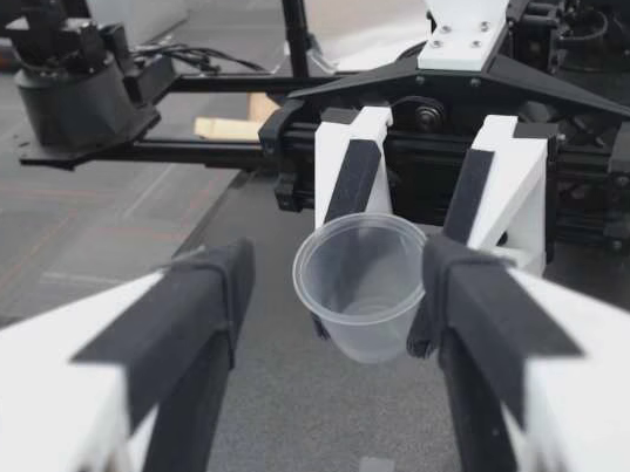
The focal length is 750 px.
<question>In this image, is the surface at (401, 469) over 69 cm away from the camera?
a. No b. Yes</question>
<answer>a</answer>
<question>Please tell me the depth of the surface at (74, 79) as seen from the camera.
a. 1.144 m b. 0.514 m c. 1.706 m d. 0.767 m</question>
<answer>d</answer>
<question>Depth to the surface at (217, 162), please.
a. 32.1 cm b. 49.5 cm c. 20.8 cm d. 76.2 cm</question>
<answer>d</answer>
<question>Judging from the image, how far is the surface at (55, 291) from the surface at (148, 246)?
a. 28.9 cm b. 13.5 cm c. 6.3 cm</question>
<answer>a</answer>
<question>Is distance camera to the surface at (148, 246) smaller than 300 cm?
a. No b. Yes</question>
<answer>b</answer>
